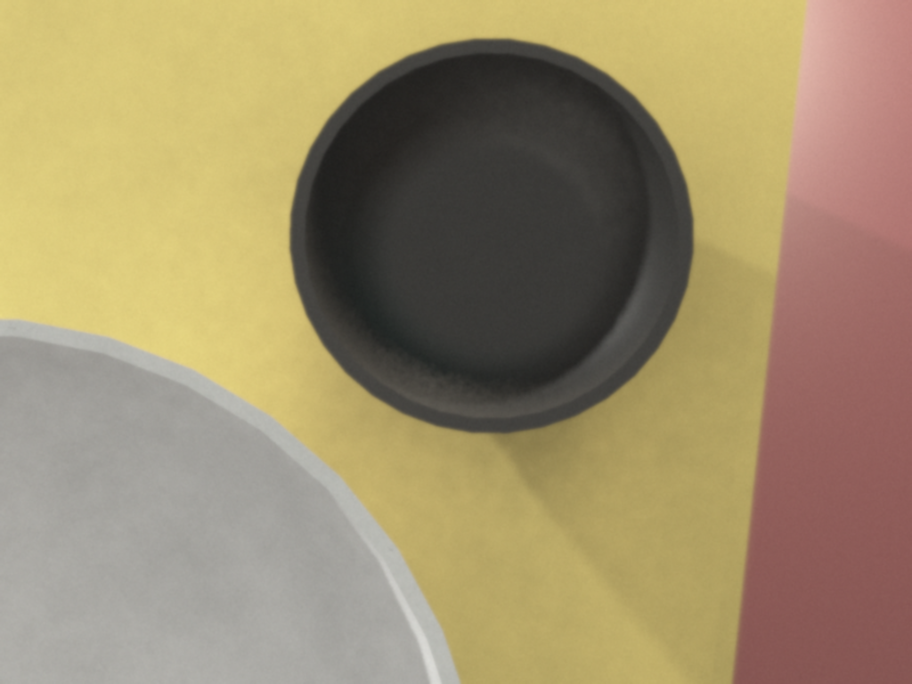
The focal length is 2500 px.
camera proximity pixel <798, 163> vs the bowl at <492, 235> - the bowl at <492, 235>
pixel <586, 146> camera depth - 493 millimetres
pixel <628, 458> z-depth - 492 millimetres
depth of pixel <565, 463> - 492 millimetres
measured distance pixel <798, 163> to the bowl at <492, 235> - 482 millimetres
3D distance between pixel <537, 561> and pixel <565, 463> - 20 millimetres
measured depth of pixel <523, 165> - 498 millimetres
